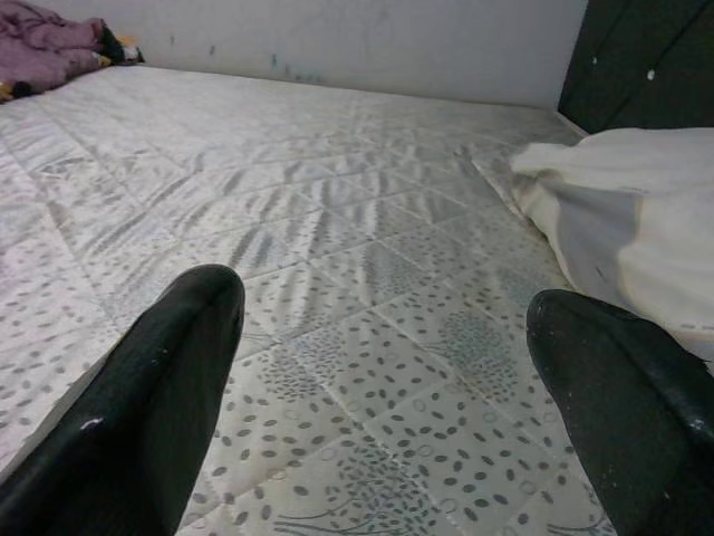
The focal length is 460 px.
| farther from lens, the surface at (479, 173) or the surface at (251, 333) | the surface at (479, 173) |
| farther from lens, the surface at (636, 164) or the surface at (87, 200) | the surface at (87, 200) |
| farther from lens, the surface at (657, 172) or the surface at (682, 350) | the surface at (657, 172) |
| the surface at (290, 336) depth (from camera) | 0.382m |
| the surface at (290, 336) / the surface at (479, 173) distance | 0.543m |
